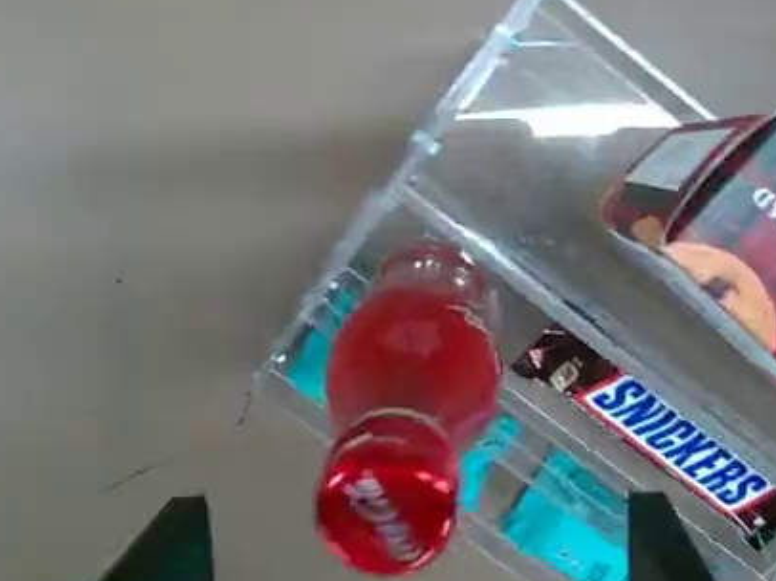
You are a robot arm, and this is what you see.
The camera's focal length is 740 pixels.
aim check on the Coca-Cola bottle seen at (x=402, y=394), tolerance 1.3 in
Yes.

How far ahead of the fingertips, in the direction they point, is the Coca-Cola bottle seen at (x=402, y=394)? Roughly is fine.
Along the gripper's pointing direction, the Coca-Cola bottle seen at (x=402, y=394) lies ahead of the fingertips by 3 cm.

